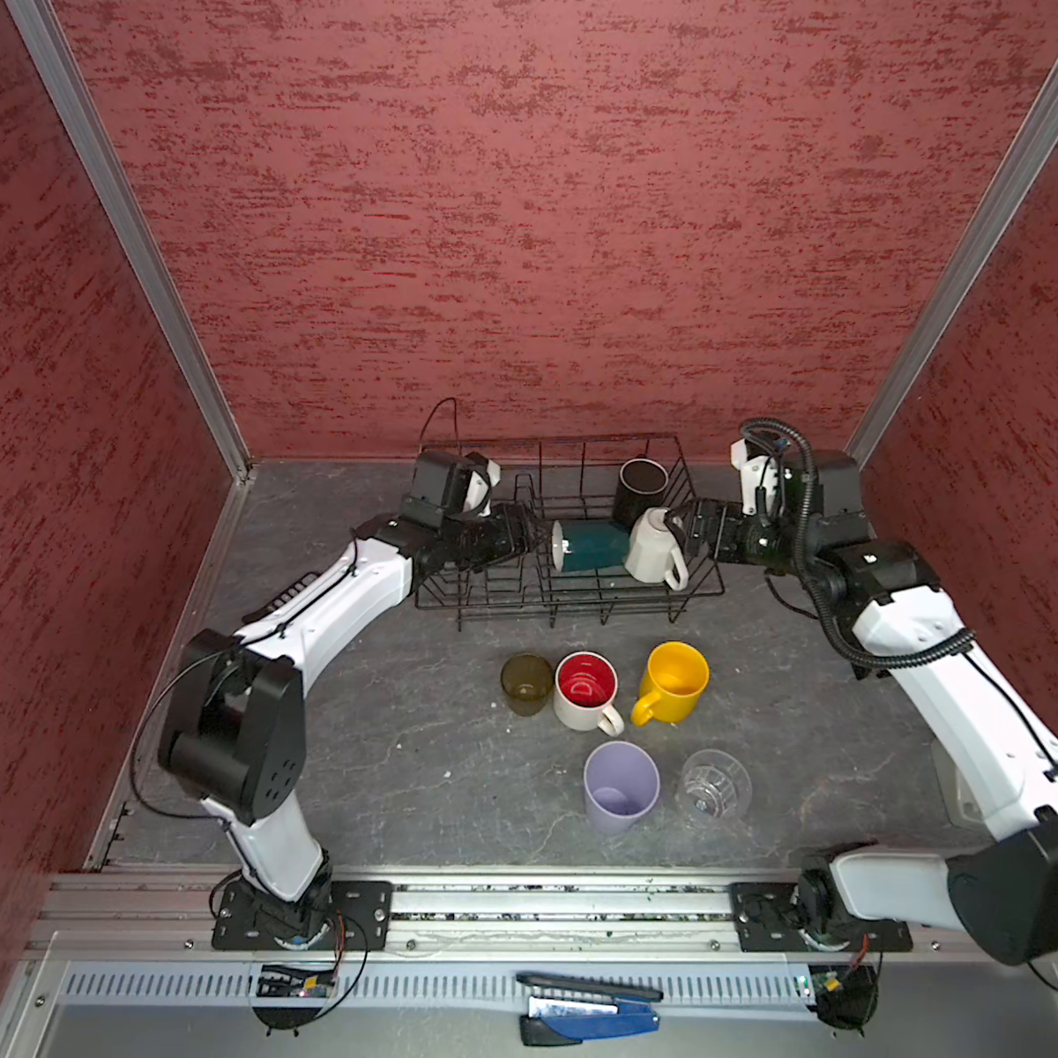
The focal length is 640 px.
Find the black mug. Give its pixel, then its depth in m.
(637, 478), 1.053 m
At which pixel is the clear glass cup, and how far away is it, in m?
(714, 786), 0.849 m
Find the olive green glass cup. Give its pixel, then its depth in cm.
(525, 678), 87.8 cm
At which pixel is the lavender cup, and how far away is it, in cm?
(622, 781), 77.5 cm
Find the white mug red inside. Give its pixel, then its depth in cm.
(585, 685), 93.5 cm
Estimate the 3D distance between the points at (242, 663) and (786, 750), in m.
0.74
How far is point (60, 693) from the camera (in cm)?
78.2
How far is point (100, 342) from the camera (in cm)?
86.3
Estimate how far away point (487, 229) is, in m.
0.91
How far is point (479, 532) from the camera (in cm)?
76.5
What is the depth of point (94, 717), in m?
0.85
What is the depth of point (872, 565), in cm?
54.0
